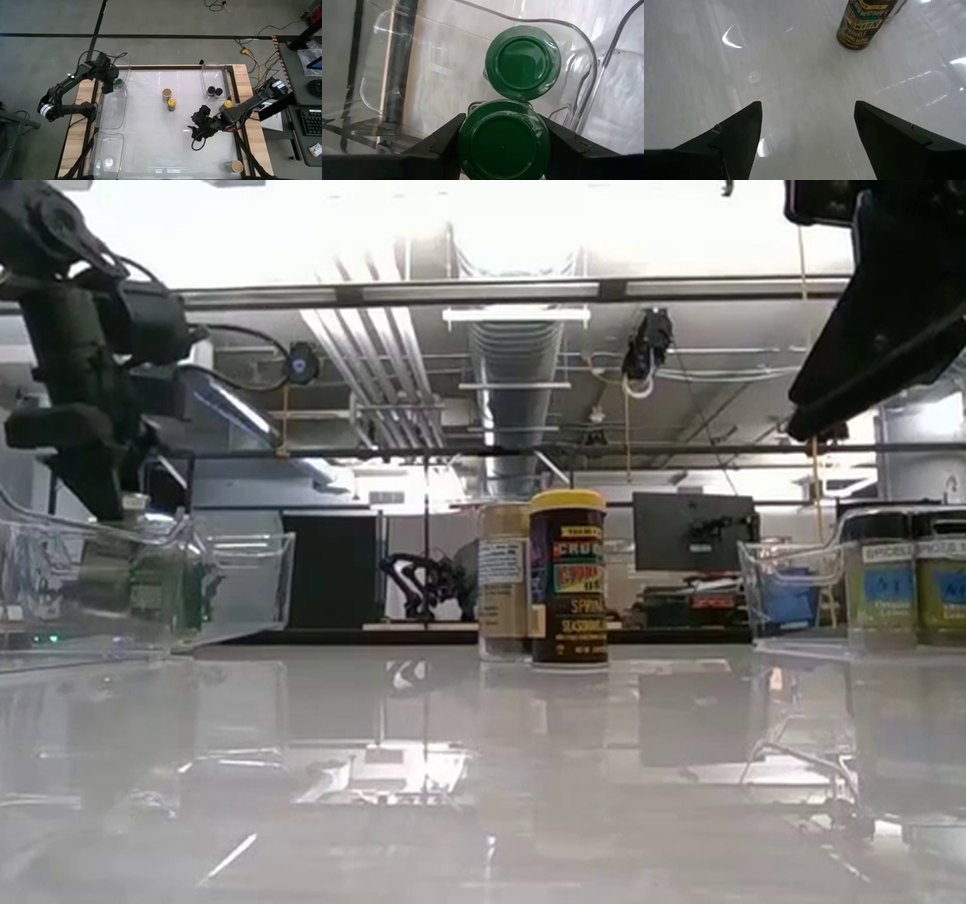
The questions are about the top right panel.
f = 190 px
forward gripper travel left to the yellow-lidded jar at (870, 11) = 11.0 cm
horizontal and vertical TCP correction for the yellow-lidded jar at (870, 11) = right by 6.8 cm, up by 5.5 cm
